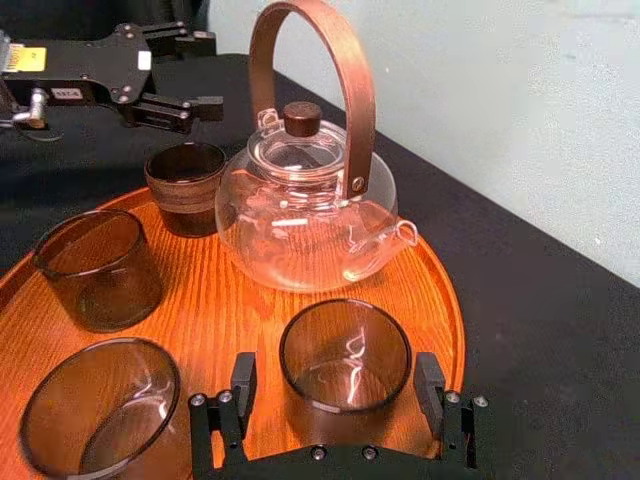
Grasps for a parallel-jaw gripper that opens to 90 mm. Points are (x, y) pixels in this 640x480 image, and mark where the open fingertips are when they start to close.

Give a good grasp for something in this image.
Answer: [[34, 300], [166, 247]]

